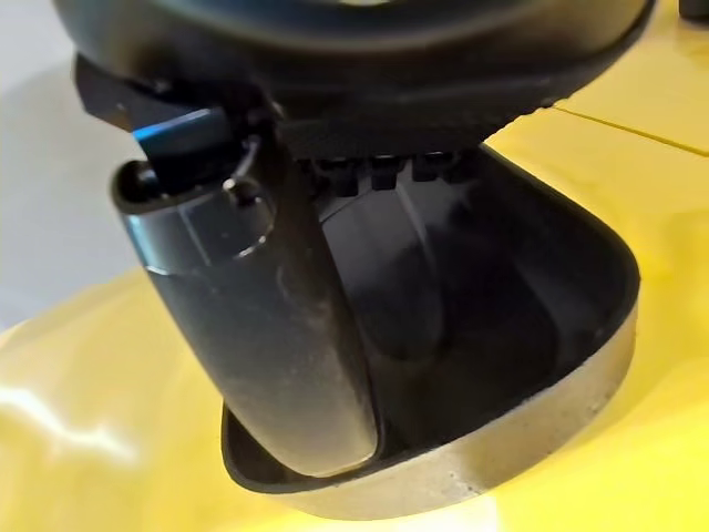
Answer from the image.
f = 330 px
For this image, determine the depth of pixel [258, 358]. Give it in cm. A rough figure will do. Answer: It's about 7 cm away.
For this image, determine the depth of pixel [602, 361]. Give it in cm. A rough figure will do. Answer: It's about 8 cm away.
For this image, determine the depth of pixel [319, 443]. Give it in cm. A rough figure will do. Answer: It's about 8 cm away.
For this image, determine the depth of pixel [291, 268]. Give it in cm. A rough figure will do. Answer: It's about 6 cm away.
For this image, determine the depth of pixel [461, 456]. Give it in cm. A rough figure will do. Answer: It's about 8 cm away.
